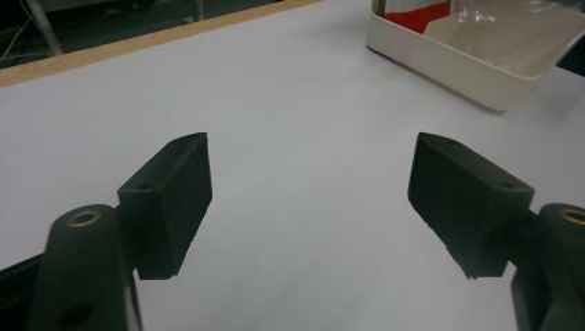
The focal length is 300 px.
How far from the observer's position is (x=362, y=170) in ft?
0.894

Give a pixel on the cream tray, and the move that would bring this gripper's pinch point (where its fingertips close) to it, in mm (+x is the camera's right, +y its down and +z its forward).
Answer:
(476, 68), offset (207, -108, 234)

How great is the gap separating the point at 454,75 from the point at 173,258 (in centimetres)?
39.0

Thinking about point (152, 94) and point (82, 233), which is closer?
point (82, 233)

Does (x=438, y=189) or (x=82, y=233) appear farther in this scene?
(x=438, y=189)

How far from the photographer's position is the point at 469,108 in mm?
361

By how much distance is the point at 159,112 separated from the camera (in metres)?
0.297

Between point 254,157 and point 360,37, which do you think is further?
point 360,37

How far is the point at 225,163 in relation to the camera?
0.261 metres

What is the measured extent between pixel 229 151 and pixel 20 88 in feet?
0.743

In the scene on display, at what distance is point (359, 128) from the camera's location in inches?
12.34

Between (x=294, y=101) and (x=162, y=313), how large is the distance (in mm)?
238

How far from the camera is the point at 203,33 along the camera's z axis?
420mm

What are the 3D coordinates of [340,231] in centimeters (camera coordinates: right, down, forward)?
(3.6, 4.9, 22.7)

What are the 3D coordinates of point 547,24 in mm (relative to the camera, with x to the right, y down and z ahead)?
(324, -180, 379)

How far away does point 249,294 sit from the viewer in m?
0.188

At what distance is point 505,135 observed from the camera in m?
0.332

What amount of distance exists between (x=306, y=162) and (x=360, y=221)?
7.2cm
